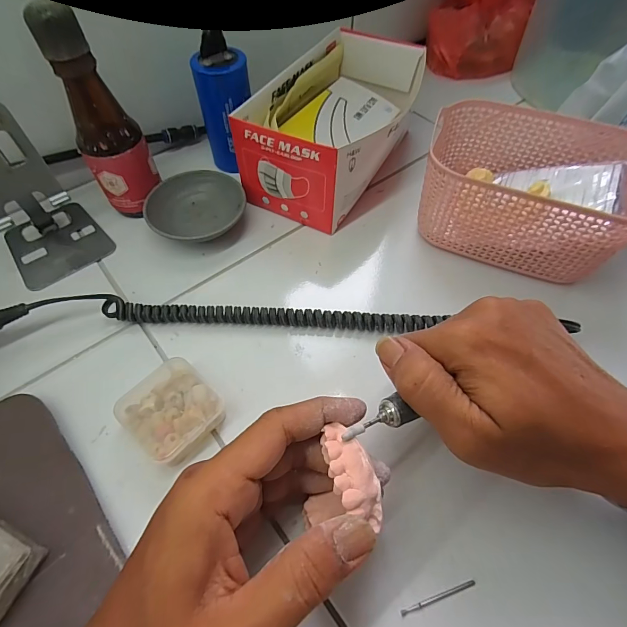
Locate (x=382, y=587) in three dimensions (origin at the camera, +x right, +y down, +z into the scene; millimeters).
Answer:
(39, 154, 208)

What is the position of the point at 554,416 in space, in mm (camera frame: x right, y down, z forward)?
(111, 47, 171)

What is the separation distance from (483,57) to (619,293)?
0.375 metres

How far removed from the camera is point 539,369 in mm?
181

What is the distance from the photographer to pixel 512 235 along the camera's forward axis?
0.957ft

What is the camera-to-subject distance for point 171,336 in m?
0.294

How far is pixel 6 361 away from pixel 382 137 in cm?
34.7

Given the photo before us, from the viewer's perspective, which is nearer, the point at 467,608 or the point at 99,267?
the point at 467,608

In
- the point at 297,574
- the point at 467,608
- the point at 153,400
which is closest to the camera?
the point at 297,574

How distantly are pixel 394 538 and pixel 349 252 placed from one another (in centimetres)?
22.7

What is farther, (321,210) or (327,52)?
(327,52)

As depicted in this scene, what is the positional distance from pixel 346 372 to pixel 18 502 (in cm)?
22.2

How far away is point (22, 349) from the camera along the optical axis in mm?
287

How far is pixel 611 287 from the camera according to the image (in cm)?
31.7

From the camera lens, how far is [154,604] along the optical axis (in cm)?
13.9

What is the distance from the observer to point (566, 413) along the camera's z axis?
0.565ft

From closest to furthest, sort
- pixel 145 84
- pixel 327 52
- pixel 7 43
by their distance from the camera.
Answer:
pixel 7 43 → pixel 327 52 → pixel 145 84

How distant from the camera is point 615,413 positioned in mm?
177

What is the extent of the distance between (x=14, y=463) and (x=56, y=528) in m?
0.054

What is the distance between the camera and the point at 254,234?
35.4cm

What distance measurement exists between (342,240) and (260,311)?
0.113m

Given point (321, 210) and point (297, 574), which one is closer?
point (297, 574)

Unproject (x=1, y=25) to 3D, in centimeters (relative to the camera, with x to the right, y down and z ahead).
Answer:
(-25.0, -23.1, 29.6)
